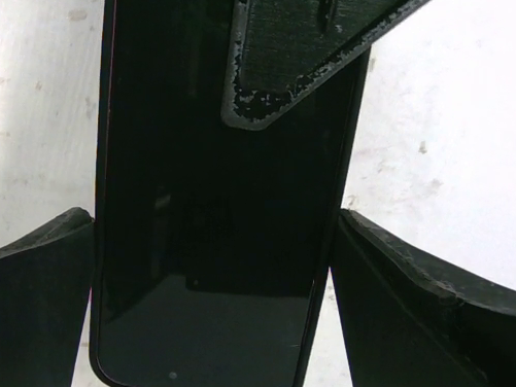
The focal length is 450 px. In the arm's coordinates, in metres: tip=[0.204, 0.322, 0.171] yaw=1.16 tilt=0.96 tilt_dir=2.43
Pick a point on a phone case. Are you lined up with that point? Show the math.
Phone case: at (209, 259)
Going straight down, the gripper lands at: (211, 220)
Gap right in the picture ≈ -0.004 m
Gap up in the picture ≈ -0.011 m
Picture right, in the arm's axes = (cos(yaw), sin(yaw)) = (cos(1.16), sin(1.16)) = (0.399, 0.917)
Picture up, in the arm's axes = (-sin(yaw), cos(yaw)) = (-0.917, 0.399)
Move = gap right × picture right + gap up × picture up = -0.004 × (0.399, 0.917) + (-0.011) × (-0.917, 0.399) = (0.008, -0.008) m
Goal = tip + move = (0.204, 0.322) + (0.008, -0.008) = (0.212, 0.314) m
Distance to move = √(0.008² + (-0.008)²) = 0.011 m
Lined up (within 0.02 m)? 0.011 < 0.02, so yes
